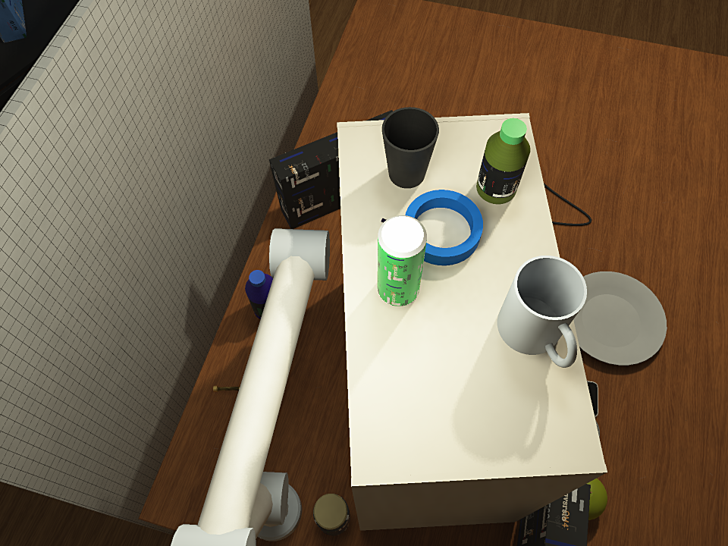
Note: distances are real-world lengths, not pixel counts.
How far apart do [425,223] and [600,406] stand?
0.639m

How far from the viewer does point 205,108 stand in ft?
4.589

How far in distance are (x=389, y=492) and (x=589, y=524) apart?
0.580 metres

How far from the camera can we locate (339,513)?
105.7 centimetres

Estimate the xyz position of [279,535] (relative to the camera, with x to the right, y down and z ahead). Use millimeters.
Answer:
(-148, 459, 1105)

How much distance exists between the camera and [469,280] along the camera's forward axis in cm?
80.0

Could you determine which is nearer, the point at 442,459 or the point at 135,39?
the point at 442,459

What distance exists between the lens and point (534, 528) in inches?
40.02

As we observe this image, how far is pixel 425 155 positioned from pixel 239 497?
0.473 m

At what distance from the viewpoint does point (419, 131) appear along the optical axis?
837 millimetres

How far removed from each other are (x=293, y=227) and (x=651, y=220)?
2.654 feet

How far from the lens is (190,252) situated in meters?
1.511

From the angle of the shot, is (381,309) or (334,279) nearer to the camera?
(381,309)

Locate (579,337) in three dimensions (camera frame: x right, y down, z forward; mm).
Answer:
(439, 130, 1286)

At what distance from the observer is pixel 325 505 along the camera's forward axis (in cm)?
106.3

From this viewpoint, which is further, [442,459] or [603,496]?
[603,496]

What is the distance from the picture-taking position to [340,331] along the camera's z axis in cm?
131.6
